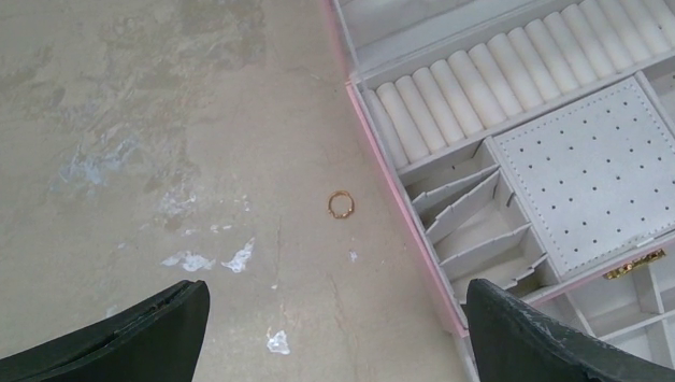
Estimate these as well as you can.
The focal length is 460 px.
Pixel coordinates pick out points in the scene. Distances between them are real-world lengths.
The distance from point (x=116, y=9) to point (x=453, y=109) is 316 mm.
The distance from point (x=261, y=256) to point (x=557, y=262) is 209 mm.
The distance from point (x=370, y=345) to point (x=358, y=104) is 172 mm.
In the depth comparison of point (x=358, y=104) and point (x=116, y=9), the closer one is point (x=358, y=104).
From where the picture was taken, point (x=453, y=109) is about 295 mm away.
